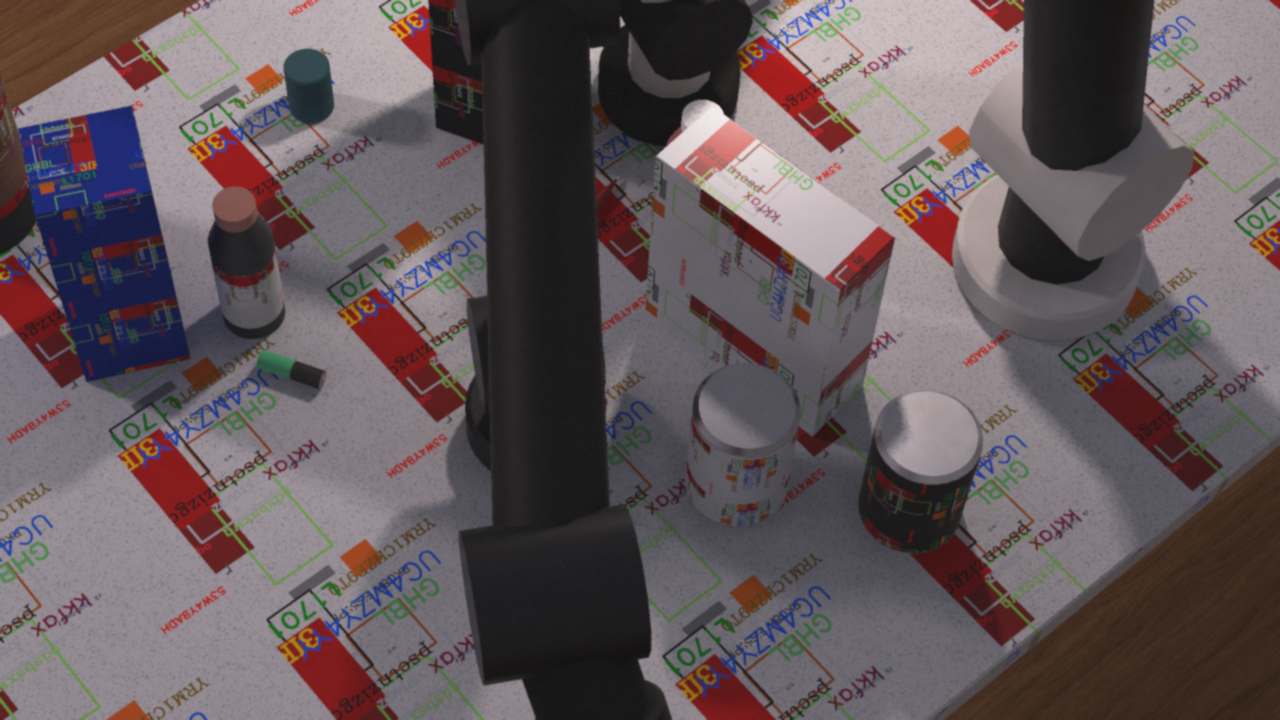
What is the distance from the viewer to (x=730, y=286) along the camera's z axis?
5.613 ft

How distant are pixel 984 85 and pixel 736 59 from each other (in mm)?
204

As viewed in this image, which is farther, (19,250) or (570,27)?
(19,250)

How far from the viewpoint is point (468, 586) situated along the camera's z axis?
3.937 ft

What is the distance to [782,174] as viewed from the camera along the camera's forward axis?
1658mm

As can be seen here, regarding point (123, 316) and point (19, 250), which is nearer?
point (123, 316)

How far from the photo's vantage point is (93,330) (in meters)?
1.73

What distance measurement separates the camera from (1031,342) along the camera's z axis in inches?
71.82

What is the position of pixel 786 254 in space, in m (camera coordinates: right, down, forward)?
(0.098, -0.070, 1.627)

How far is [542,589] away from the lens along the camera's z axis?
3.856 ft

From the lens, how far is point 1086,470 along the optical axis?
1.77 m

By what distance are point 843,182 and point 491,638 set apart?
2.642 feet

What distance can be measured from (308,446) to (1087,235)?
573 mm

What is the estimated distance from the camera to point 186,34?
1.95 m

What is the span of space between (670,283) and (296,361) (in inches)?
10.97

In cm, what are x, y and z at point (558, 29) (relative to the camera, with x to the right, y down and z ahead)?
(-4.4, -17.8, 131.6)
